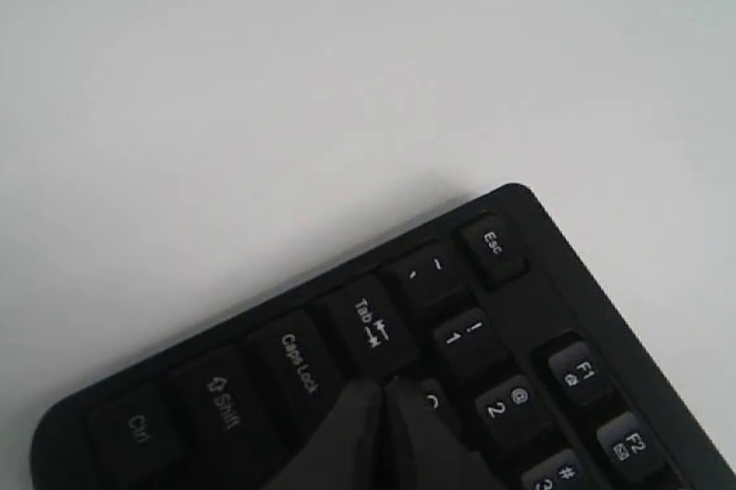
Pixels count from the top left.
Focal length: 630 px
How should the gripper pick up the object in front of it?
Grip it gently by its outer frame and avoid pressing or prying at the keys.
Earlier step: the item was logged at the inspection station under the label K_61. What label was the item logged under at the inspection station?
It was logged under the label K_61.
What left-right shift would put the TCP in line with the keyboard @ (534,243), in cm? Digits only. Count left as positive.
-4.1
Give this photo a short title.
Black keyboard on white surface
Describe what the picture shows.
The corner of a black computer keyboard with white lettering lies at an angle on a plain white surface, with dark gripper fingers at the bottom edge.
